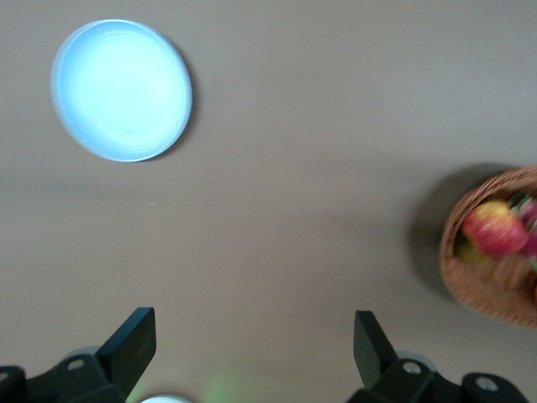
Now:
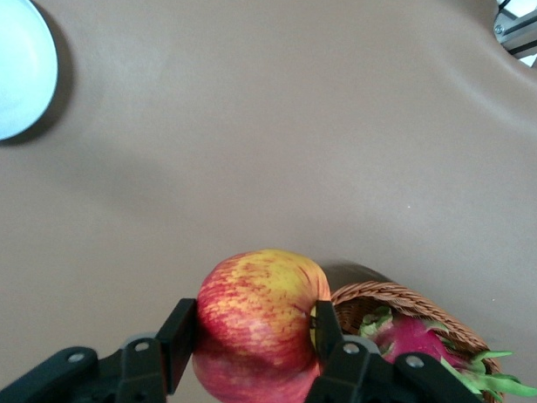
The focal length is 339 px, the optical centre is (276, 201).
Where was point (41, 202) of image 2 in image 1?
[202, 194]
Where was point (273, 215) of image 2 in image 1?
[396, 143]
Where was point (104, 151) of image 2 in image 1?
[238, 135]
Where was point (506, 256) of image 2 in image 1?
out of view
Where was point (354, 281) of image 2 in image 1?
[484, 178]
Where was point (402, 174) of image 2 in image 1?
[509, 64]
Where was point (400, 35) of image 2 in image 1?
out of view
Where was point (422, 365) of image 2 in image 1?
on the gripper
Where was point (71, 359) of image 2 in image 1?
on the gripper
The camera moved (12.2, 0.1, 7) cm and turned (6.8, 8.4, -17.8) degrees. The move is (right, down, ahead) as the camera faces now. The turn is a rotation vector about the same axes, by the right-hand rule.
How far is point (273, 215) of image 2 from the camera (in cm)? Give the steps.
Match in image 1: (396, 143)
Lens distortion: small
Corrected for the turn = (396, 143) rotated by (-6.8, -8.4, 17.8) degrees = (348, 215)
Disparity in x = 348 - 273 = 75 px
Pixels from centre = 348 - 276 = 72 px
Depth = (focal length * move right - pixels from centre * move ahead) / disparity = (339 * 12.2 - 72 * 7) / 75 = (4135.8 - 504) / 75 = 3631.8 / 75 = 48.4 cm
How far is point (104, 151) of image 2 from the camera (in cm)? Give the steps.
Match in image 1: (238, 135)
Lens distortion: small
Corrected for the turn = (238, 135) rotated by (-6.8, -8.4, 17.8) degrees = (205, 158)
Disparity in x = 205 - 104 = 101 px
Pixels from centre = 205 - 276 = -71 px
Depth = (focal length * move right - pixels from centre * move ahead) / disparity = (339 * 12.2 - (-71) * 7) / 101 = (4135.8 - (-497)) / 101 = 4632.8 / 101 = 45.9 cm
